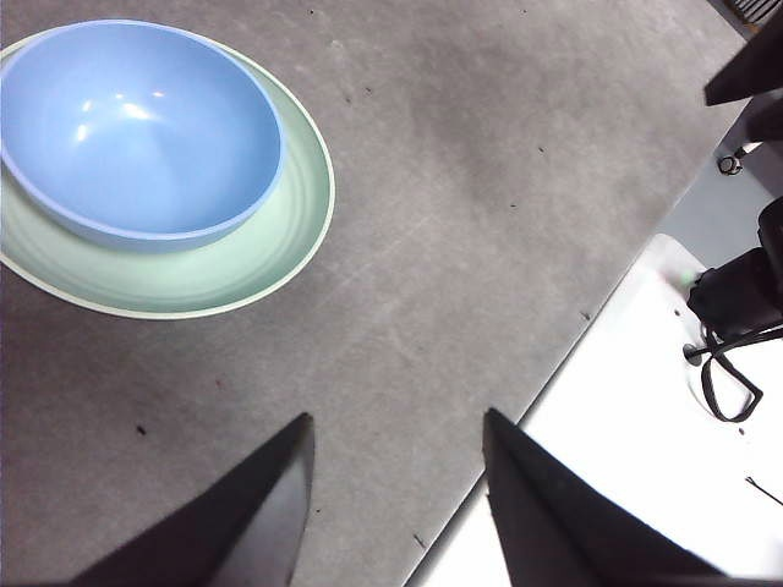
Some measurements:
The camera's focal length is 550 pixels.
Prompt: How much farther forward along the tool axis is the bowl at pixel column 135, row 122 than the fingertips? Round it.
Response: 24 cm

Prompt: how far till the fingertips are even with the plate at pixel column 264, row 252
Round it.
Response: 21 cm

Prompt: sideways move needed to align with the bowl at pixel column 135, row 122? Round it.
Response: 16 cm to the left

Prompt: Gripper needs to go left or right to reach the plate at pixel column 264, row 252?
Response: left

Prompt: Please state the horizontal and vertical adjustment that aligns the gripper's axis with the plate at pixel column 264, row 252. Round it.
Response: 8 cm to the left; 2 cm down

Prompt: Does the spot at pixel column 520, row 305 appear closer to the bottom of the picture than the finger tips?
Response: no

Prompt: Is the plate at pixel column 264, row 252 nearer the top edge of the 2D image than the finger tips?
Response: yes

